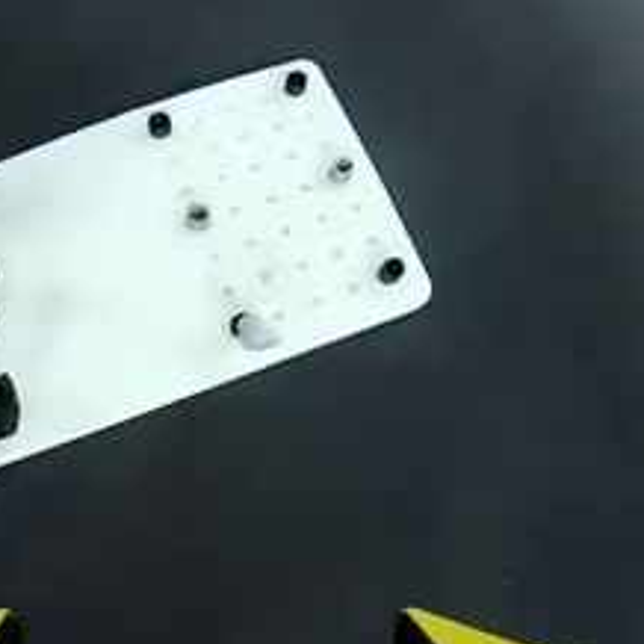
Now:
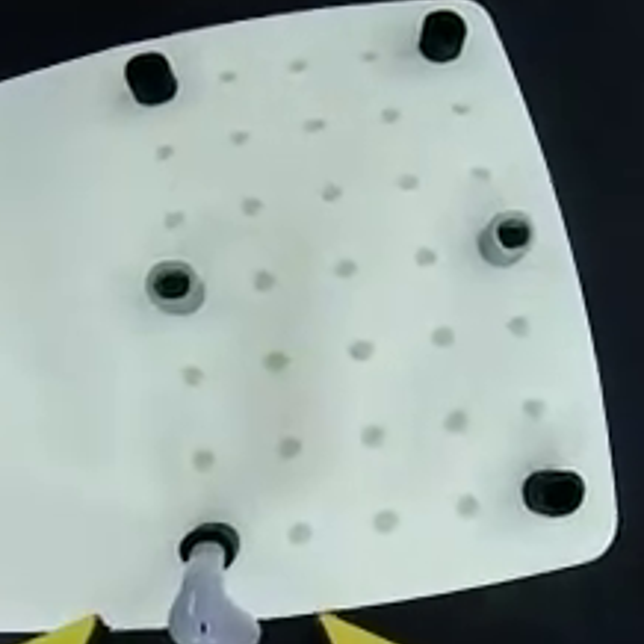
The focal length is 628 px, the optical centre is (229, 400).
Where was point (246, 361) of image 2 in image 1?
[237, 246]
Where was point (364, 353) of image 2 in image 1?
[288, 232]
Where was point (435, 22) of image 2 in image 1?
[291, 77]
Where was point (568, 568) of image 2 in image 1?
[414, 310]
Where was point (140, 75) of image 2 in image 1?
[155, 124]
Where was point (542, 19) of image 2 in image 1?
[345, 60]
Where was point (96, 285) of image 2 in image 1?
[156, 225]
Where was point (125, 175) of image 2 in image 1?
[157, 174]
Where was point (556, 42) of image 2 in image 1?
[354, 71]
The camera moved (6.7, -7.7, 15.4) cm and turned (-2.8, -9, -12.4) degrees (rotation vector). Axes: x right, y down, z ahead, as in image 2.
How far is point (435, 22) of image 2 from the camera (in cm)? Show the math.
Match in image 1: (291, 77)
Lens distortion: too large to triangulate
Estimated depth: about 13.5 cm
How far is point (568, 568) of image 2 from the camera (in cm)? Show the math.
Match in image 1: (414, 310)
Lens distortion: too large to triangulate
Estimated depth: about 13.7 cm
